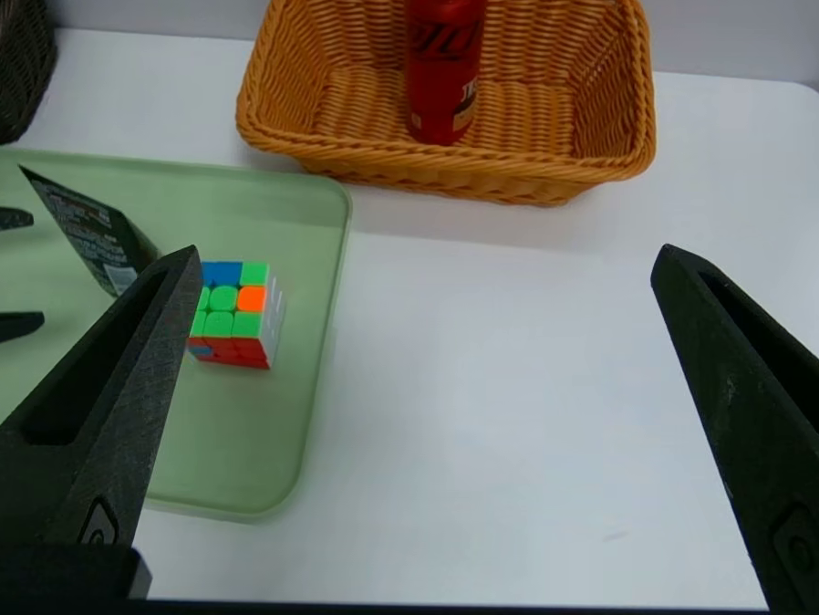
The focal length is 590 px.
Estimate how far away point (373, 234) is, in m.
0.480
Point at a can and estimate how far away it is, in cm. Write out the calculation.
Position in the image: (448, 73)
Edge pixels: (407, 51), (481, 51)
Size in the image = 481 − 407 = 74 px
Physical size ≈ 5.3 cm
Distance = focal length × physical size ÷ size in the image = 590 × 5.3 ÷ 74 = 42.3 cm
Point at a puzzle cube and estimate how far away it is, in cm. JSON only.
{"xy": [233, 338], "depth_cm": 38.0}
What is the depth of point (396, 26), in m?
0.521
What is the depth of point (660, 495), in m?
0.380
